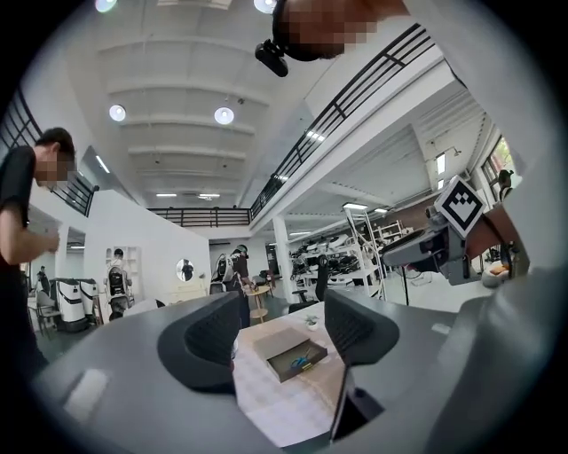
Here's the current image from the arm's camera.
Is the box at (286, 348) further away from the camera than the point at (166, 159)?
no
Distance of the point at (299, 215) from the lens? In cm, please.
approx. 468.0 centimetres
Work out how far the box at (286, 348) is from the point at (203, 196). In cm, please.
approx. 924.5 centimetres
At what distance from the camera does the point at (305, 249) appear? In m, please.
approx. 2.932 metres
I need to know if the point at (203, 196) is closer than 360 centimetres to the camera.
no
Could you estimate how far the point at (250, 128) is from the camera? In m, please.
approx. 4.894 metres
